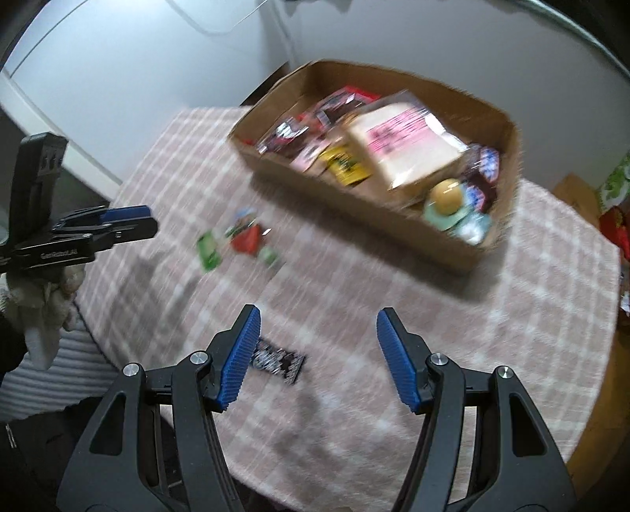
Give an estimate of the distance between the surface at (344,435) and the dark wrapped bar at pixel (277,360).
0.086 metres
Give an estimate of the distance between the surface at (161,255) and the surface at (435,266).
0.307 metres
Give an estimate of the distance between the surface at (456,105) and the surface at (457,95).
0.012 metres
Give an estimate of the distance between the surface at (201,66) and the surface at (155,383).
0.627 metres
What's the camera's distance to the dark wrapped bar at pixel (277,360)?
0.181 metres
